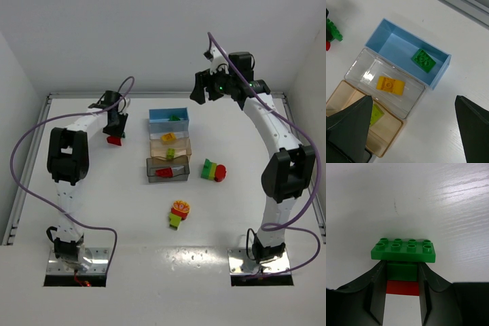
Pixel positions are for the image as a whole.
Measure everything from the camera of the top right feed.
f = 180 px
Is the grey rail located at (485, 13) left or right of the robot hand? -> right
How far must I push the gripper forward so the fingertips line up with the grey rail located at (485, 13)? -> 0.324 meters
